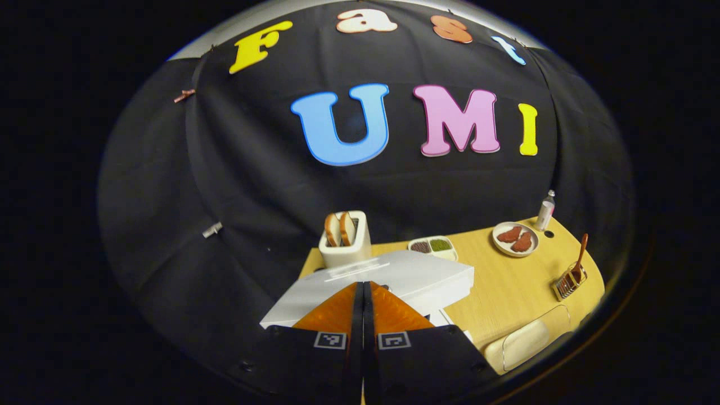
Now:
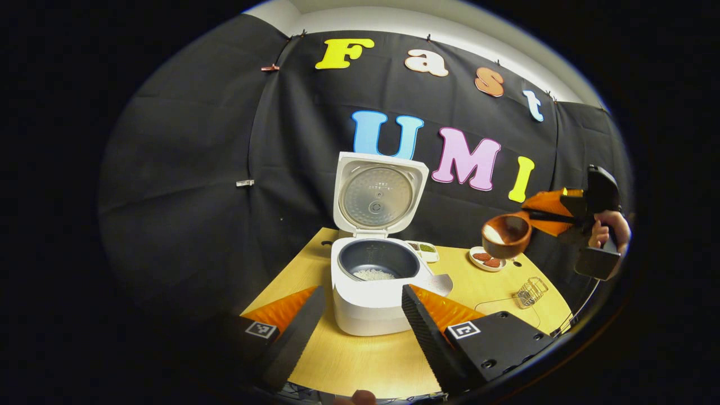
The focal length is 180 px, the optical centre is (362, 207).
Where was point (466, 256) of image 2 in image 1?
[489, 242]
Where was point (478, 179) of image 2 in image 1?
[481, 140]
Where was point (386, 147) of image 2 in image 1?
[348, 132]
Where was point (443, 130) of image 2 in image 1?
[418, 90]
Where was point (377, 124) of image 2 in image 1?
[326, 108]
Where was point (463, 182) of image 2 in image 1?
[463, 149]
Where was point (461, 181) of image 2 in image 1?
[461, 148]
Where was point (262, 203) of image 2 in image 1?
[241, 241]
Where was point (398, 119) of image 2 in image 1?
[352, 92]
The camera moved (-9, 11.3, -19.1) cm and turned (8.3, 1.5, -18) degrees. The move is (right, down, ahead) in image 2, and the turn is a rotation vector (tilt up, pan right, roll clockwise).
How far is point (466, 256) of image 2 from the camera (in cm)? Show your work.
Same point in image 1: (489, 242)
Lens distortion: too large to triangulate
Depth by eye ≈ 73.9 cm
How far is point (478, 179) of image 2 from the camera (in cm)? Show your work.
Same point in image 1: (481, 140)
Lens distortion: too large to triangulate
Depth by eye ≈ 76.1 cm
